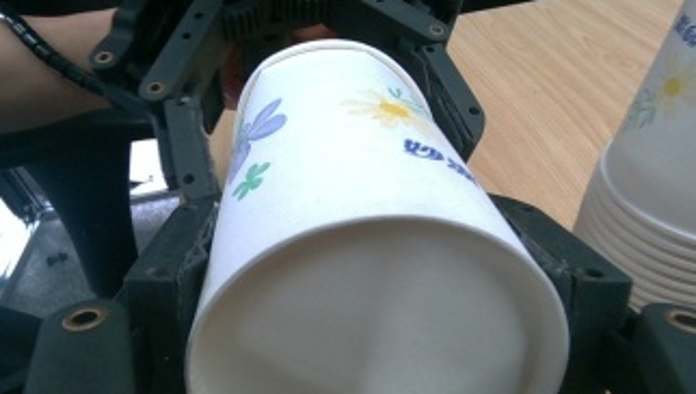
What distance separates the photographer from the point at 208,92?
0.511ft

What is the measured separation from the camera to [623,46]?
1.499 ft

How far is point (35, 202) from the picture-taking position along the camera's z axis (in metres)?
1.342

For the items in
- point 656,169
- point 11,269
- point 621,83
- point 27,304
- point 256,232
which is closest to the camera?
point 256,232

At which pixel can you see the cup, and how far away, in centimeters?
(372,267), 6.6 centimeters

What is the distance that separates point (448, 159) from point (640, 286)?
0.474ft

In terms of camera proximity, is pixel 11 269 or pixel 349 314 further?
pixel 11 269

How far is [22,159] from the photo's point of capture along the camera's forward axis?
1.278ft

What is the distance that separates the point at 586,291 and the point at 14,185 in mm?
1567

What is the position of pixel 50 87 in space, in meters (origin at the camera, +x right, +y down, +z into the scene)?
(-0.221, -0.081, 0.331)

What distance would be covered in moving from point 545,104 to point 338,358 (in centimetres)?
38.1

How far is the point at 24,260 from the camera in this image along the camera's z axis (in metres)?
1.207

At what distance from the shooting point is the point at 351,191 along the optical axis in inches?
2.58

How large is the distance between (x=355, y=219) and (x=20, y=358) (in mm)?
348

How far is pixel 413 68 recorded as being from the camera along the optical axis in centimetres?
15.6

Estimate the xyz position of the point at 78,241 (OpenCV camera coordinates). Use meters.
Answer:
(-0.290, 0.048, 0.483)

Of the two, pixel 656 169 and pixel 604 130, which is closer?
pixel 656 169

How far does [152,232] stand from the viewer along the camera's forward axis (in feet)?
4.019
